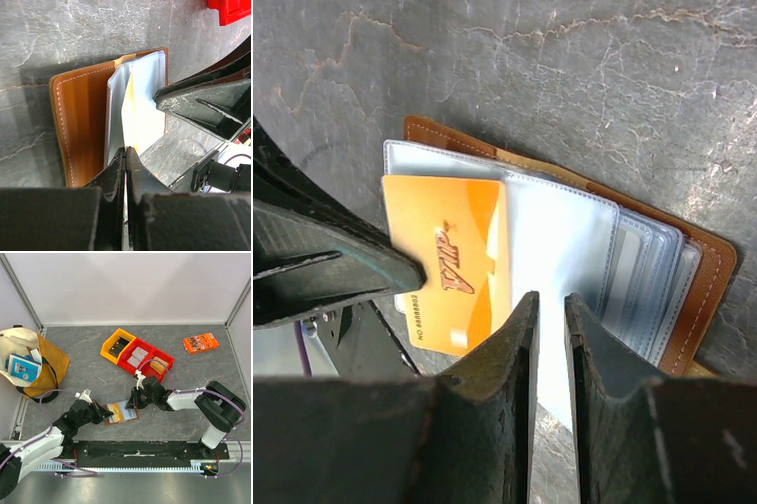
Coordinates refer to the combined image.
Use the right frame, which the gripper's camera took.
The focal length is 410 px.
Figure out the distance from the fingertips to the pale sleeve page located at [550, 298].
approx. 1.1 centimetres
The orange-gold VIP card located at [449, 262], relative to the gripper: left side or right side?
left
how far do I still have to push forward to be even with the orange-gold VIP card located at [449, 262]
approx. 2.9 centimetres
